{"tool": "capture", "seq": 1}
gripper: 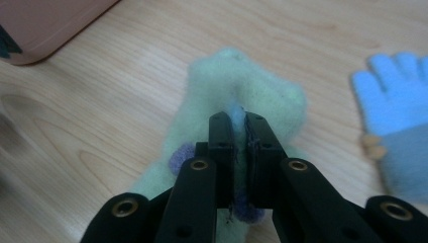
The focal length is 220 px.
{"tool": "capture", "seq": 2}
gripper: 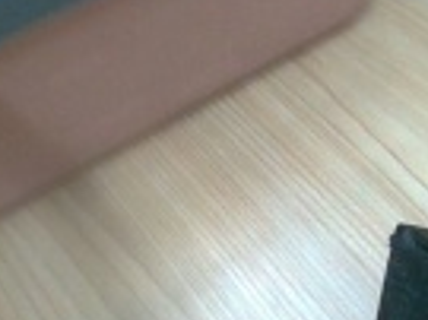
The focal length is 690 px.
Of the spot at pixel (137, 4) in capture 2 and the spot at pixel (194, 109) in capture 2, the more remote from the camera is the spot at pixel (194, 109) in capture 2.
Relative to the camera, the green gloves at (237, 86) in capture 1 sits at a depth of 0.092 meters.
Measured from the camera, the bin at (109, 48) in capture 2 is 0.207 meters away.
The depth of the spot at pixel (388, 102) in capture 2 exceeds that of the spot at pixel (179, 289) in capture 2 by 0.047 meters.
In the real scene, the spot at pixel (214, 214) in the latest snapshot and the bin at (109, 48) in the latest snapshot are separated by 0.063 meters, point to point.
